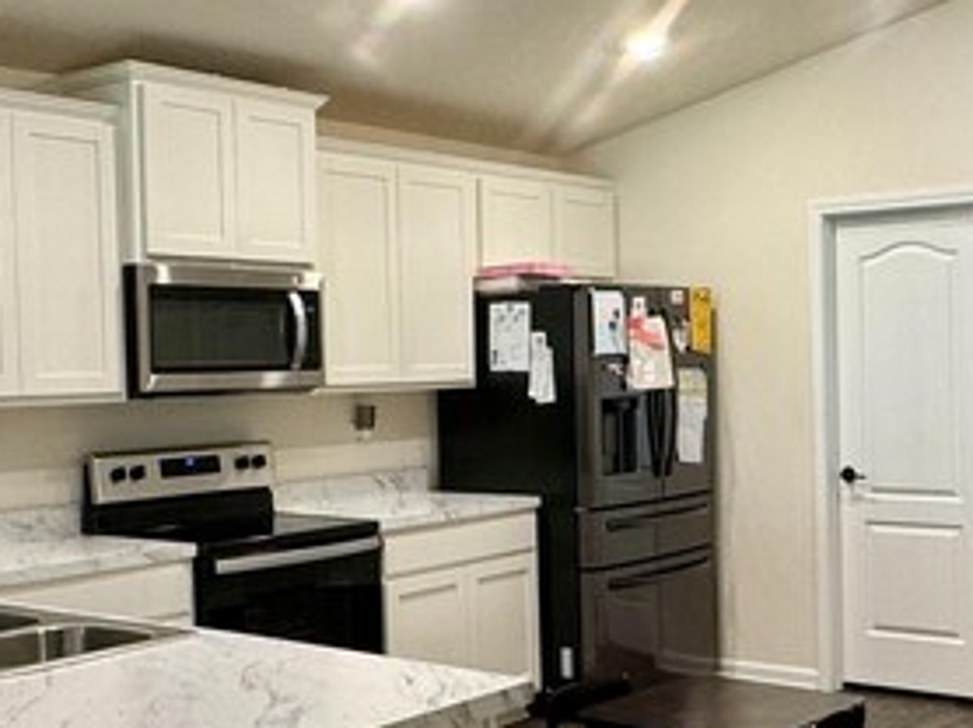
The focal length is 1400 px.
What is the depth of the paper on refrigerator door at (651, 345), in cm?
544.5
